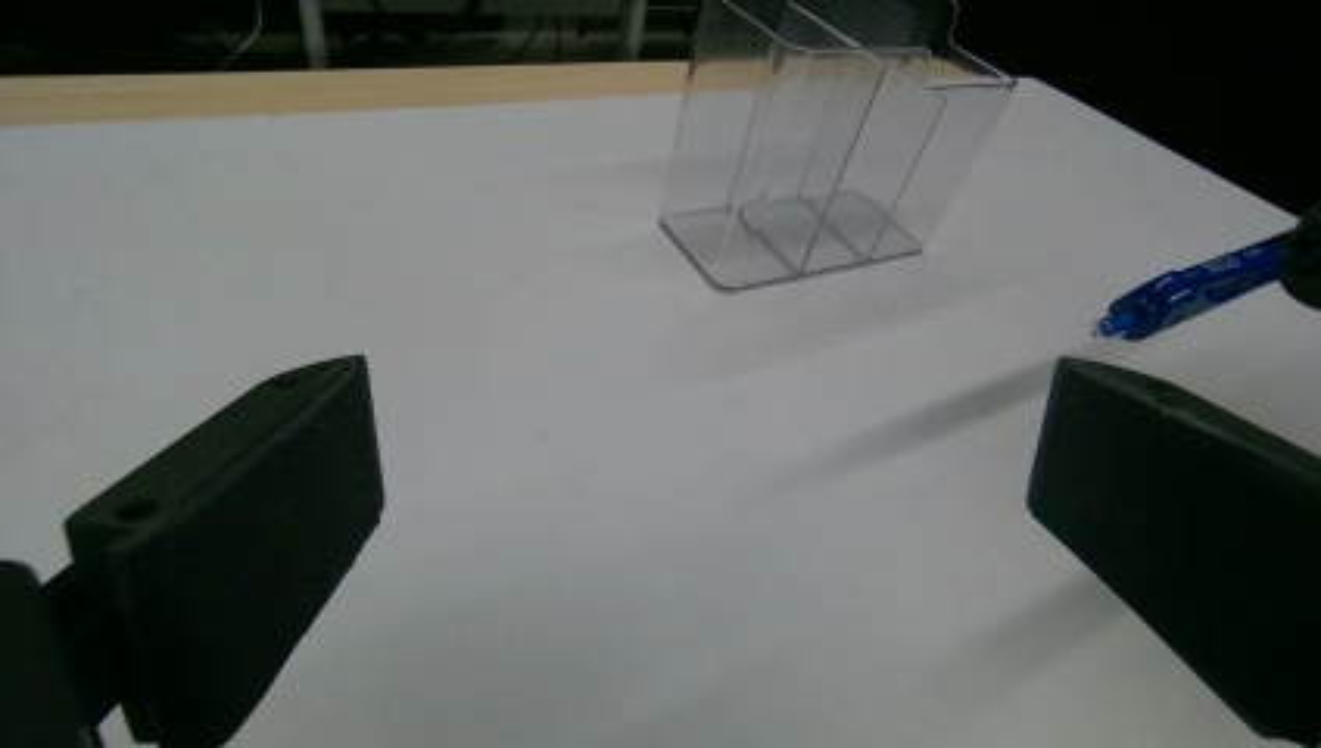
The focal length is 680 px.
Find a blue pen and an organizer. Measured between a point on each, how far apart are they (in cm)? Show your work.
Blue pen: pixel (1194, 288), depth: about 16.6 cm
Organizer: pixel (842, 104), depth: about 24.0 cm
Difference in the image plane: about 10.1 cm
Depth difference = 24.0 - 16.6 = 7.4 cm
Total distance = sqrt(difference in the image plane^2 + depth difference^2) = sqrt(10.1^2 + 7.4^2) = 12.5 cm
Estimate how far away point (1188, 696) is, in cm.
19.0
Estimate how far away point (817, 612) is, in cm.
18.9
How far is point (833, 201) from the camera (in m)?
0.275
